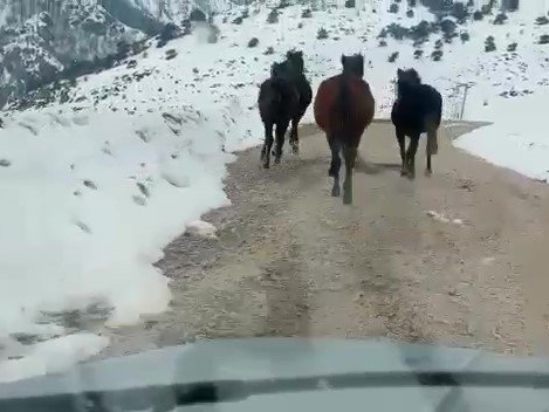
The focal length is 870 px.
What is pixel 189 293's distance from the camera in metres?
6.28

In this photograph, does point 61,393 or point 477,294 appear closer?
point 61,393

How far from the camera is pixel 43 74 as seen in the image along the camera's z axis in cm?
1028

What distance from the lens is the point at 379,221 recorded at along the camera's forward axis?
8601mm

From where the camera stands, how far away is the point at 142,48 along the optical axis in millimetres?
14594

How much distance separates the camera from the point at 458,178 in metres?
11.6

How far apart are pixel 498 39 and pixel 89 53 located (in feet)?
81.5

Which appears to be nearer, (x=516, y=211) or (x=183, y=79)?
(x=516, y=211)

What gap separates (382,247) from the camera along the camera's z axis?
24.8ft

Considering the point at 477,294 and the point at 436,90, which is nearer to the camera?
the point at 477,294

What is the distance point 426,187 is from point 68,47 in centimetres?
460

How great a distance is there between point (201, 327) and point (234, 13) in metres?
11.3

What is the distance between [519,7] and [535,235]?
21800 millimetres

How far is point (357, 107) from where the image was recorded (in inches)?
389

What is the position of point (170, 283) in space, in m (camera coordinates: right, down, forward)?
(-0.78, 0.59, 6.54)

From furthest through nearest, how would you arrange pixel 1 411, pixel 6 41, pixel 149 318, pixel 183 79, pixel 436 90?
pixel 183 79 > pixel 436 90 > pixel 6 41 > pixel 149 318 > pixel 1 411

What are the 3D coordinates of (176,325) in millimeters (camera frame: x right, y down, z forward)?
(-622, 759, 5488)

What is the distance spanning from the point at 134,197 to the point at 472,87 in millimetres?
24778

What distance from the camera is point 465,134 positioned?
65.5 feet

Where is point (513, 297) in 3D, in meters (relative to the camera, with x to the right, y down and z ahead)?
(1.70, 0.66, 6.15)

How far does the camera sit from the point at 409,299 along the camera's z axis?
6.11 m

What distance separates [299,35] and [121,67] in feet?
37.2

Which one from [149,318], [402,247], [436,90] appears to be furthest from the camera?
[436,90]
